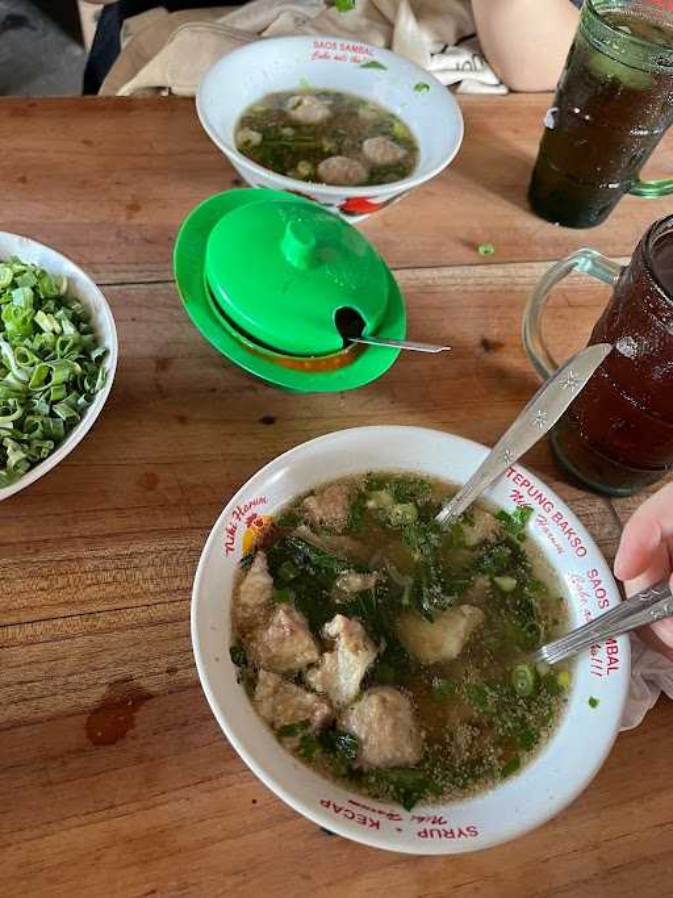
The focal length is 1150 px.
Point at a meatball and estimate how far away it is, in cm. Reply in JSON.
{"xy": [343, 660], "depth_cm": 44.6}
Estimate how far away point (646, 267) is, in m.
0.465
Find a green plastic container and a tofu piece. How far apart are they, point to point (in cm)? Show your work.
Green plastic container: pixel (287, 289), depth ≈ 53.4 cm
Tofu piece: pixel (439, 633), depth ≈ 46.9 cm
Difference across the image ≈ 16.3 cm
Depth difference = 53.4 − 46.9 = 6.5 cm
Total distance = √(difference across the image² + depth difference²) = √(16.3² + 6.5²) = 17.5 cm
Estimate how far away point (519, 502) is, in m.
0.492
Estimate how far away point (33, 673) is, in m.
0.452
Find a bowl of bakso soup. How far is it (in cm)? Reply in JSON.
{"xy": [405, 643], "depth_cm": 46.6}
